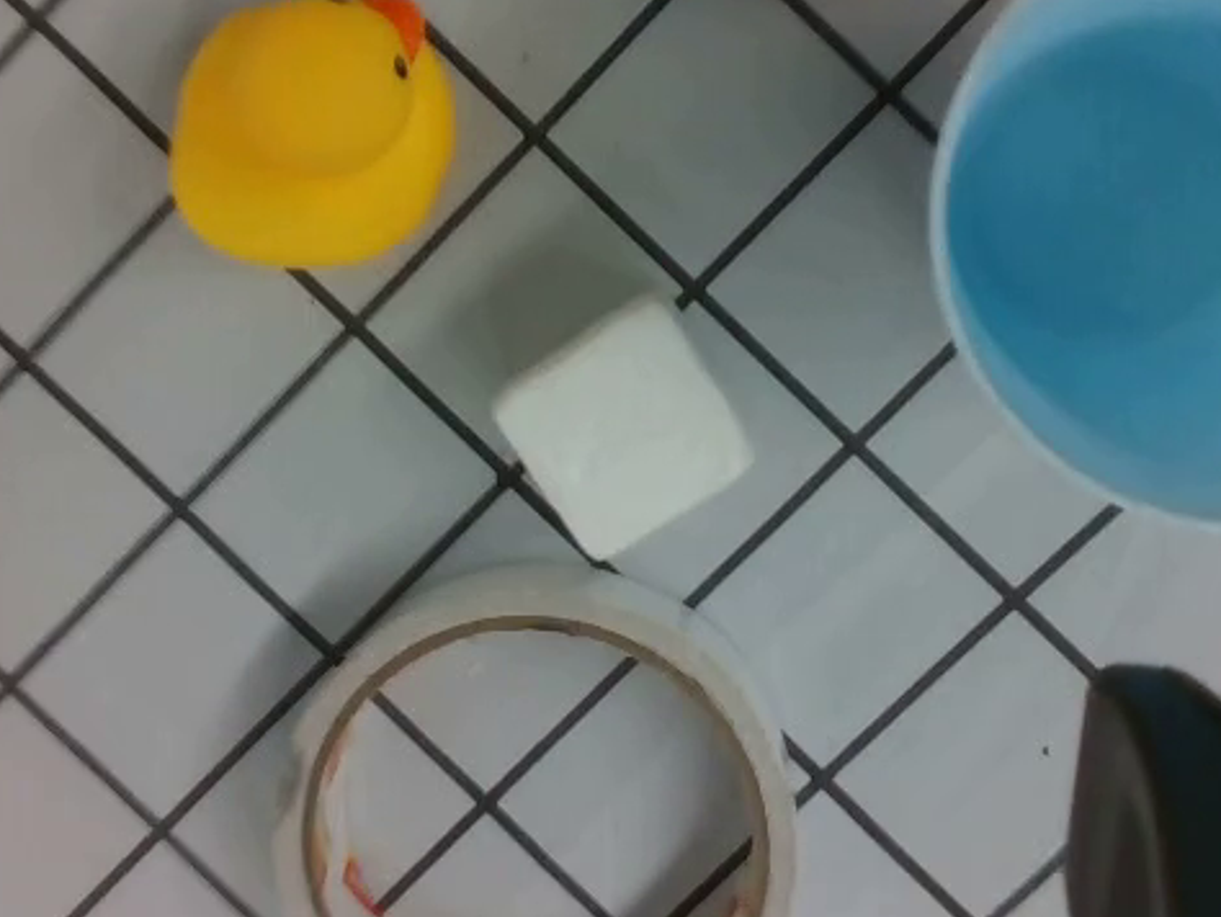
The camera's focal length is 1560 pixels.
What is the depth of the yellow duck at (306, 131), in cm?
26.6
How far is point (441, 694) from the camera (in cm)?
29.5
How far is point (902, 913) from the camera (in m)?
0.291
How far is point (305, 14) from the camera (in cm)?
24.6
